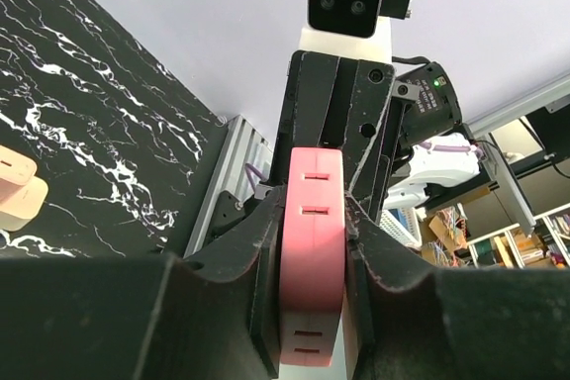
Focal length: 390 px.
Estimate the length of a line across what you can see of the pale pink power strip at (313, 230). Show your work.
Real size ≈ 6.7 cm
Opposite edges: (307, 366), (318, 148)
Size in the image = √((318 - 307)² + (366 - 148)²) = 218 px
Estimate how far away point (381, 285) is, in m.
0.060
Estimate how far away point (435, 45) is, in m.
0.704
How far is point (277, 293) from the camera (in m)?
0.102
